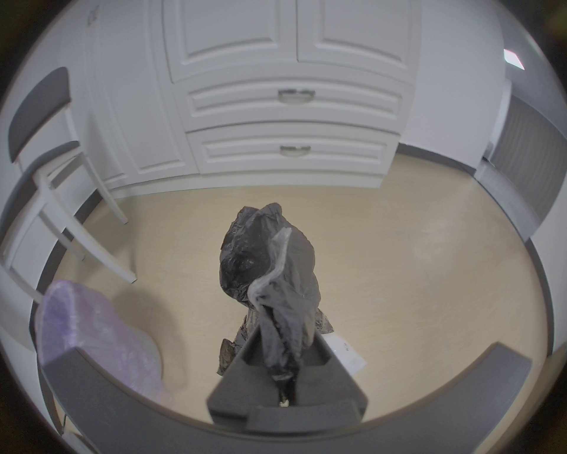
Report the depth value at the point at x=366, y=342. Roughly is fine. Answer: ~26 centimeters.
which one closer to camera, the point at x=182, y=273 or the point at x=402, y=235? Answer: The point at x=182, y=273.
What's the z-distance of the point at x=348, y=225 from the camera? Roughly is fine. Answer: ~49 centimeters.
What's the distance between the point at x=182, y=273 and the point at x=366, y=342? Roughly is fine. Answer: ~50 centimeters.
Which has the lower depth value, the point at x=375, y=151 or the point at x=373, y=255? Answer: The point at x=373, y=255.
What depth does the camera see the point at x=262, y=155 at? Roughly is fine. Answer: ~53 centimeters.
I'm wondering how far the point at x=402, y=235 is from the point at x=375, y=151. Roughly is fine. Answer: ~32 centimeters.
